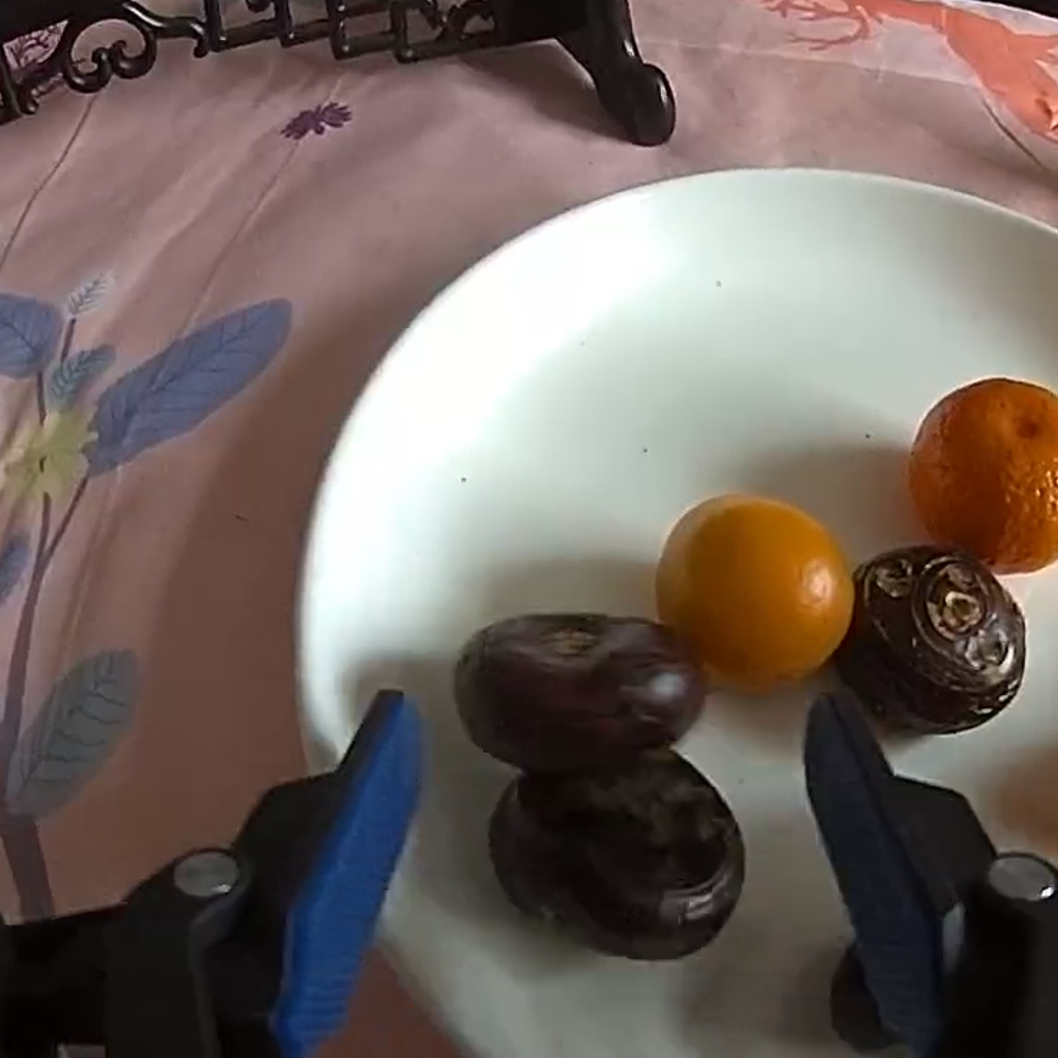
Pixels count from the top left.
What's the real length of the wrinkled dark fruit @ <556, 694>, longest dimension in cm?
4.1 cm
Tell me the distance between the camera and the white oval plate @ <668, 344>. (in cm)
22.0 cm
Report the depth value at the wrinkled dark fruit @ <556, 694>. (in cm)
13.3 cm
